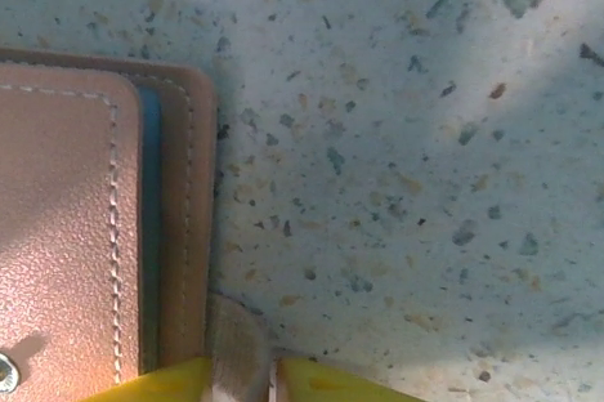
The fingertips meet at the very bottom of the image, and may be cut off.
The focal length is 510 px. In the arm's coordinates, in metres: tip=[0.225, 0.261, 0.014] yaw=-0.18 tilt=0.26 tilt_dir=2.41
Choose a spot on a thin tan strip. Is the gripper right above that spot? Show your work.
Thin tan strip: pixel (237, 345)
Going straight down, the gripper lands at: (243, 383)
Offset right in the image ≈ -0.001 m
Offset up in the image ≈ 0.006 m
Image right, in the arm's axes = (cos(yaw), sin(yaw)) = (cos(-0.18), sin(-0.18)) = (0.984, -0.179)
Image up, in the arm's axes = (-sin(yaw), cos(yaw)) = (0.179, 0.984)
Move = offset right · image right + offset up · image up = -0.001 · (0.984, -0.179) + 0.006 · (0.179, 0.984) = (0.000, 0.006) m
Goal = tip + move = (0.225, 0.261) + (0.000, 0.006) = (0.225, 0.267) m
Distance to move = √(0.000² + 0.006²) = 0.006 m
Lined up (within 0.02 m)? 0.006 < 0.02, so yes
